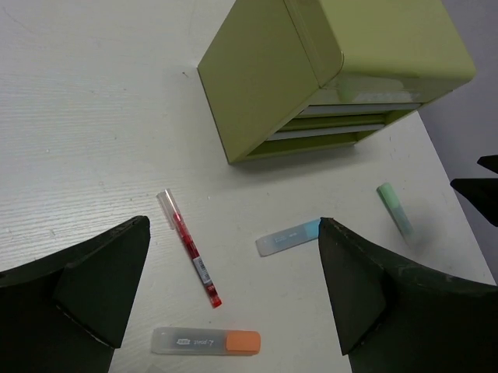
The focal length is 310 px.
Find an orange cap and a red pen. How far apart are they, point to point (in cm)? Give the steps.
Orange cap: pixel (243, 342), depth ≈ 32.5 cm
Red pen: pixel (165, 197), depth ≈ 34.5 cm
Gap across the image ≈ 17.8 cm
Depth gap = 34.5 - 32.5 = 2.0 cm
Total distance = sqrt(gap across the image^2 + depth gap^2) = sqrt(17.8^2 + 2.0^2) = 17.9 cm
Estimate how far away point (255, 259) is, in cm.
38.1
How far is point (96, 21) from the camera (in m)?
0.376
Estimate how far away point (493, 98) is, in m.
0.638
